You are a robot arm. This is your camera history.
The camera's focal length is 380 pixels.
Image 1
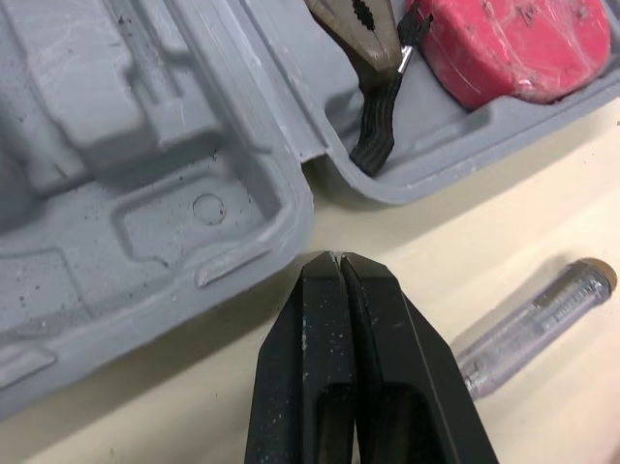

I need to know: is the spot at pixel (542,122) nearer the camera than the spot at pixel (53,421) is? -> no
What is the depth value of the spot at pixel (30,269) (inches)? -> 3.0
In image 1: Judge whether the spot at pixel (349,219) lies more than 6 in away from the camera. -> no
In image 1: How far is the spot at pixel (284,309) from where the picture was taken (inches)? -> 3.1
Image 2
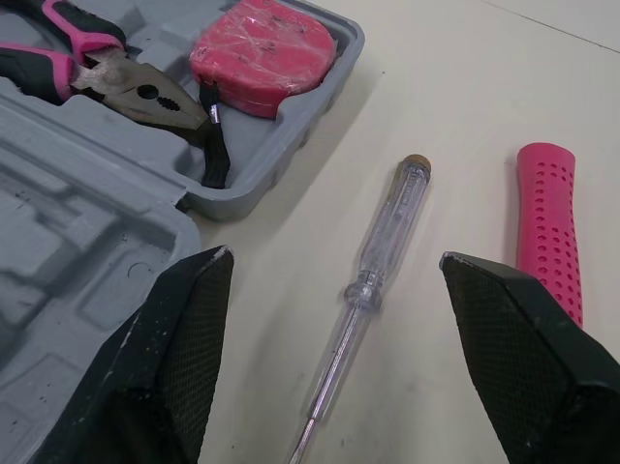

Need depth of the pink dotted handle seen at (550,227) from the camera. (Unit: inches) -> 5.7
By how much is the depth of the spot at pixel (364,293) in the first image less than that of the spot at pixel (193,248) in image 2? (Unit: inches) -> 1.6
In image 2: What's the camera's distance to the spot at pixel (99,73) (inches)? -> 5.9
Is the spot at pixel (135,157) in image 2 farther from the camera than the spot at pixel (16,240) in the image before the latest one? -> yes
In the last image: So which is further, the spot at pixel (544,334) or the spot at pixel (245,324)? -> spot at pixel (245,324)
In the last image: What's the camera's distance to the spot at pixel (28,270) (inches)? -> 4.4
